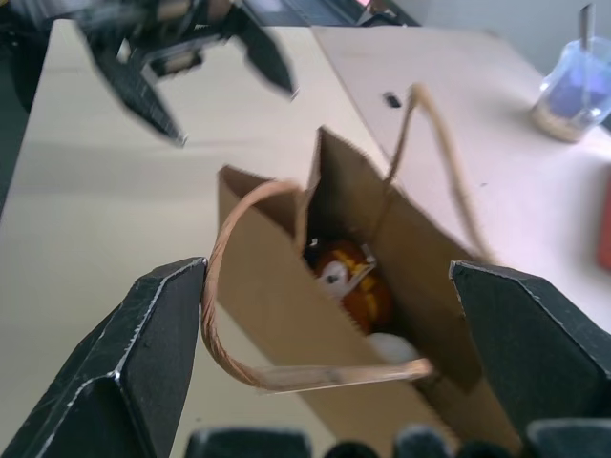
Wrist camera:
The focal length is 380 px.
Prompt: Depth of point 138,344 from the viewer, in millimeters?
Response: 62 mm.

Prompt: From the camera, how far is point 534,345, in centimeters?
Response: 7.0 cm.

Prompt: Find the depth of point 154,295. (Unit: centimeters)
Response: 7.1 cm.

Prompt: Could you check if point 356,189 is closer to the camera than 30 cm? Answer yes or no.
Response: Yes.

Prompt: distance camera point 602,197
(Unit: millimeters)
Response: 478 mm.

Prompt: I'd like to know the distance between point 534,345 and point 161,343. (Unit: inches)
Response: 2.7 in.

